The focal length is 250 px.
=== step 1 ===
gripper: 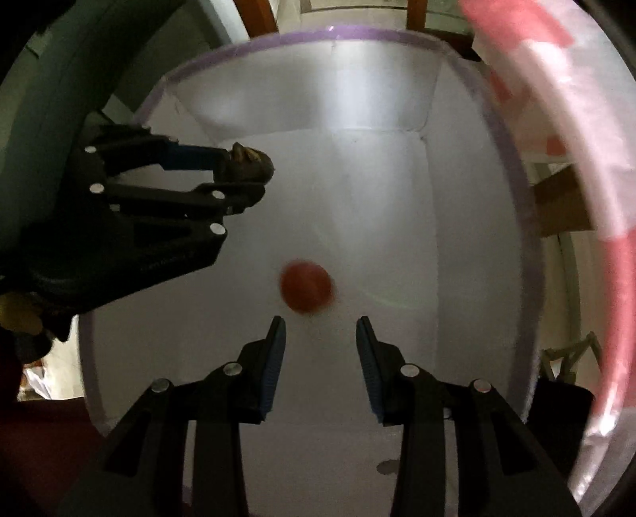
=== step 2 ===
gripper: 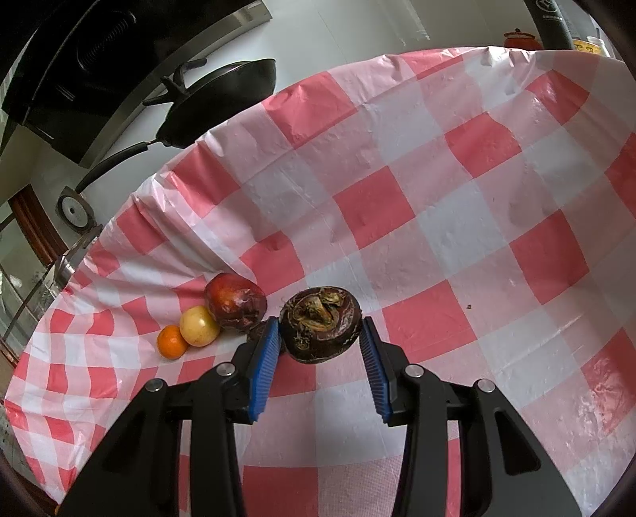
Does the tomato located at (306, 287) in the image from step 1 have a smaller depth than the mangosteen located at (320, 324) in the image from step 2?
No

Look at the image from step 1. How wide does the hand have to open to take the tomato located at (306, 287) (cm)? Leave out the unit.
4.9

